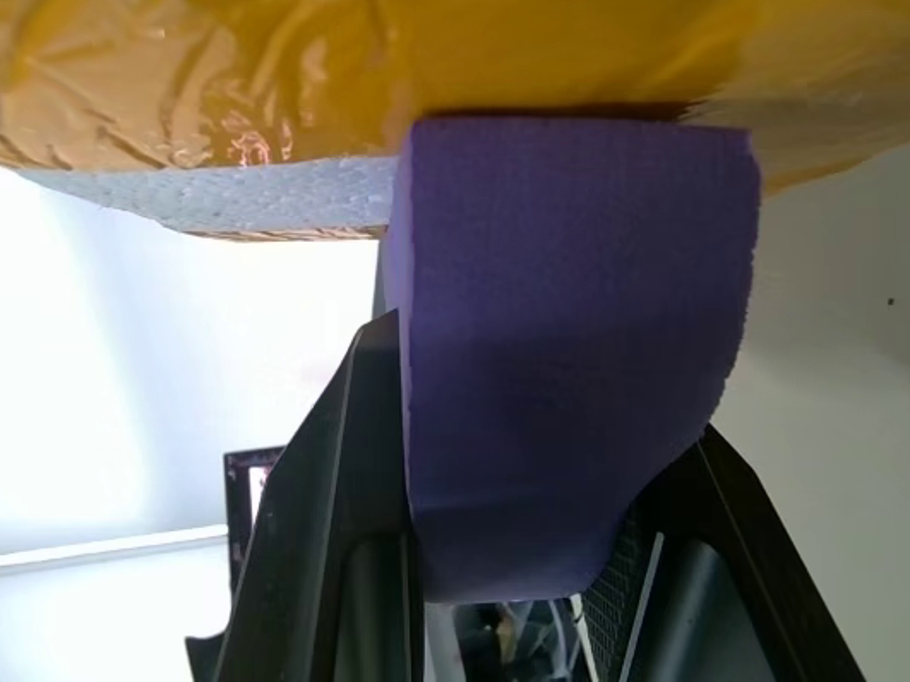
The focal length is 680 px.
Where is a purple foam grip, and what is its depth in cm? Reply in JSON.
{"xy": [569, 341], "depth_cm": 5.7}
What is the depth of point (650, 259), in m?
0.056
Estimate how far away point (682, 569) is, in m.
0.063
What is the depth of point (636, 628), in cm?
6.7
